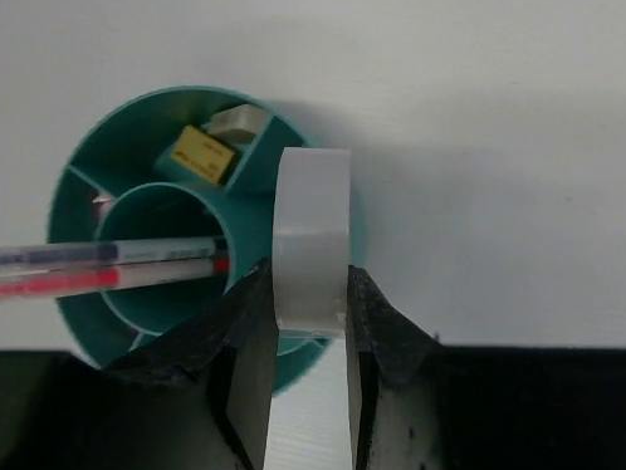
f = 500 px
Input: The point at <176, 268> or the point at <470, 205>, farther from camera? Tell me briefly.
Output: The point at <470, 205>.
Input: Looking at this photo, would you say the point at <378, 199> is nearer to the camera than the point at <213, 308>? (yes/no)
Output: no
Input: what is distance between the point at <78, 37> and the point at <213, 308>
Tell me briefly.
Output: I'd say 304 mm.
